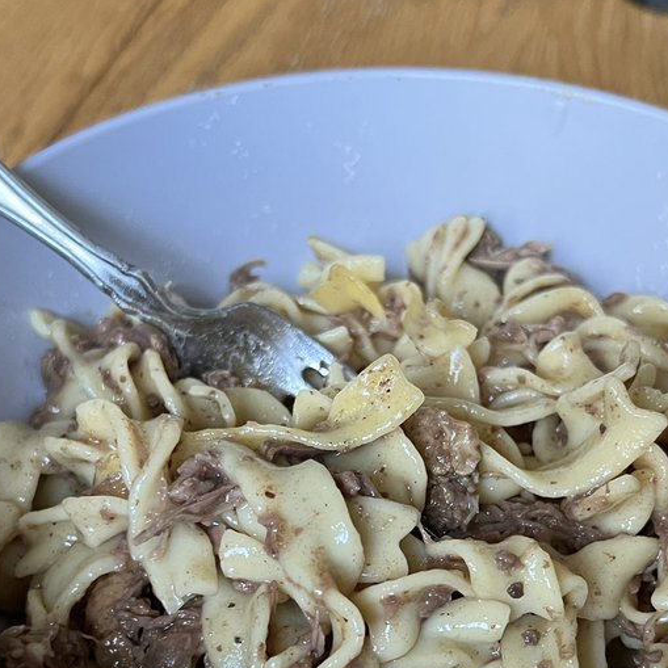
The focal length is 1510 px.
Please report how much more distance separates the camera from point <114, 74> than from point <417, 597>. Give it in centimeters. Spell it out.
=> Eleven centimetres
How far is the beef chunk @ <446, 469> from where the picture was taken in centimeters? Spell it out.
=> Twenty-six centimetres
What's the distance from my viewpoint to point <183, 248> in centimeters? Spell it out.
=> Twenty-nine centimetres
